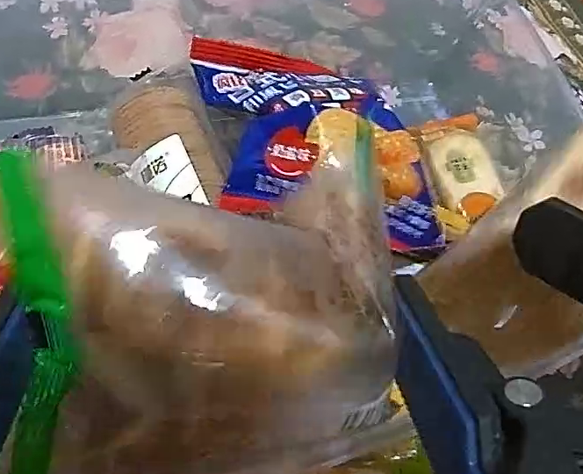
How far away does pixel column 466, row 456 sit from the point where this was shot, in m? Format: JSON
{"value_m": 0.073}
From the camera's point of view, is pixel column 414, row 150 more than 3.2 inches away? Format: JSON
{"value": true}
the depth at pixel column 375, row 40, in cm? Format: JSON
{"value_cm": 23.2}
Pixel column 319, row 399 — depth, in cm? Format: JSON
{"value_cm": 10.2}
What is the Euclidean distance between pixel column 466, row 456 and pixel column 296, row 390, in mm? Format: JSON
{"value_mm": 36}
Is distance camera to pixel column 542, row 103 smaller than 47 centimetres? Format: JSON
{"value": true}
